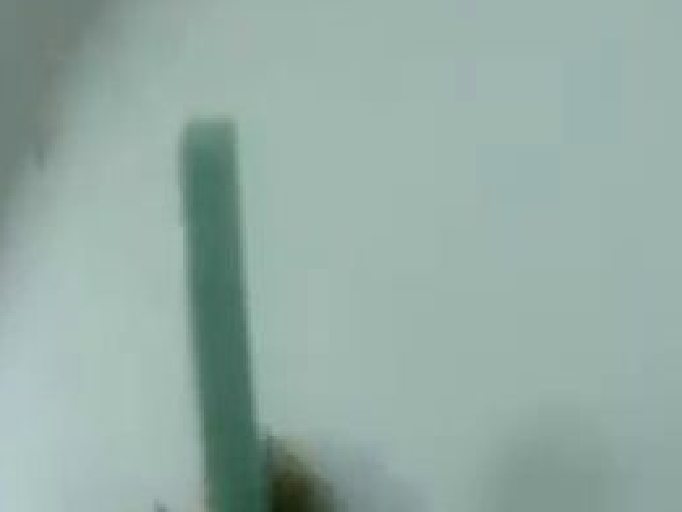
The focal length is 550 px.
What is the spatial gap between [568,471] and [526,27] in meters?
0.525

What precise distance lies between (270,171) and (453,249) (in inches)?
13.81

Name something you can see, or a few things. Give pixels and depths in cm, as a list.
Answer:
- broom handle [220,364]: 8.1 cm

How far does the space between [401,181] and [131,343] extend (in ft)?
2.288

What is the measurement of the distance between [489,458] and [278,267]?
429 mm

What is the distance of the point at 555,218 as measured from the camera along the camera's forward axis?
0.591 meters

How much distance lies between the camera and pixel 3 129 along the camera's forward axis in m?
1.482

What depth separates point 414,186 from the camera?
0.711 meters

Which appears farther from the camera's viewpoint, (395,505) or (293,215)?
(293,215)

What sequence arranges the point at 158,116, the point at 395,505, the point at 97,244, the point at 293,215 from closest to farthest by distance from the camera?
the point at 395,505 < the point at 293,215 < the point at 158,116 < the point at 97,244

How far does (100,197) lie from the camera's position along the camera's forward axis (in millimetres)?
1239

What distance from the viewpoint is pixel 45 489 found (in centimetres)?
136.4

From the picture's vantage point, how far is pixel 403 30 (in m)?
0.738

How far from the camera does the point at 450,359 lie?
0.655 m

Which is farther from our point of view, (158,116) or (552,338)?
(158,116)

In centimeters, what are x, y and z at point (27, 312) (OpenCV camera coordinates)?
(-97.0, 16.1, 150.1)

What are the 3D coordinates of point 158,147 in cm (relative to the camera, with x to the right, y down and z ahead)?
(-37.6, -23.4, 109.2)

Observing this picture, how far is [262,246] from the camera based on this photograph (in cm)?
87.4
